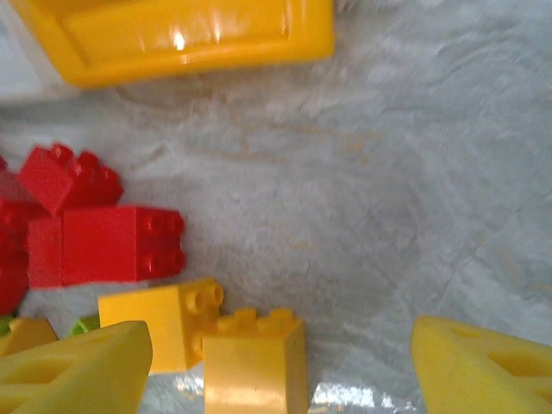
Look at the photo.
**What's the offset between my fingertips and the yellow brick at pixel column 254, row 357, per axis of my own frame? No need to be exact.**
Left by 9 millimeters, down by 25 millimeters and forward by 14 millimeters

